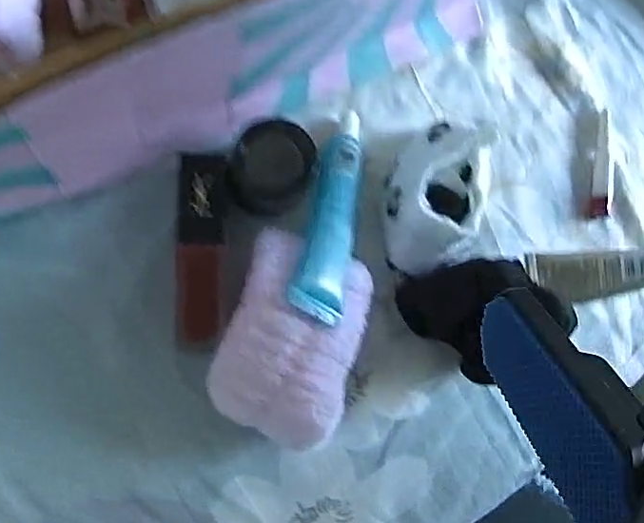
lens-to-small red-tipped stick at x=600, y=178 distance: 30.2 centimetres
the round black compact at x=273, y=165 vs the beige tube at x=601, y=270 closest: the round black compact
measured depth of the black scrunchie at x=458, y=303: 25.3 centimetres
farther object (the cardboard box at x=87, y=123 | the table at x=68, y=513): the table
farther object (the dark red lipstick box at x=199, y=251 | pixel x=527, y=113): pixel x=527, y=113
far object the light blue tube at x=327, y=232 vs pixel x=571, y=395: the light blue tube at x=327, y=232
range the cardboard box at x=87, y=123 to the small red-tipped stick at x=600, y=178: 26.4 centimetres
